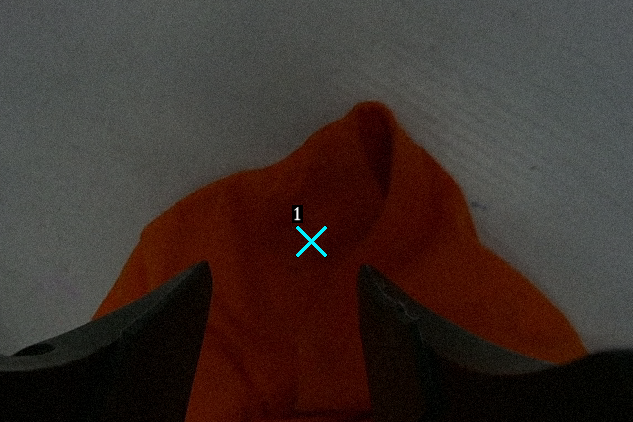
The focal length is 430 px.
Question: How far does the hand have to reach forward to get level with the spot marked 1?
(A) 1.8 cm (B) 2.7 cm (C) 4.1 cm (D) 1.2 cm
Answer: (C)

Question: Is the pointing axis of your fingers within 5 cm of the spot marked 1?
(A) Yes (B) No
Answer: (A)

